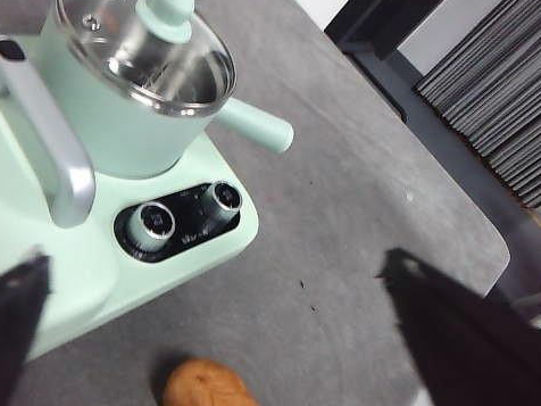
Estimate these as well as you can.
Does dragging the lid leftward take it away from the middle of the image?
Yes.

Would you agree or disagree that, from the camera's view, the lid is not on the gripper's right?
Agree.

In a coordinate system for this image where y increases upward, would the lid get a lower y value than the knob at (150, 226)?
No.

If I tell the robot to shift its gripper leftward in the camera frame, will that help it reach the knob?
Yes.

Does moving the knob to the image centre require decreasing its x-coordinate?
No.

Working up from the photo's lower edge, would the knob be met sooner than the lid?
Yes.

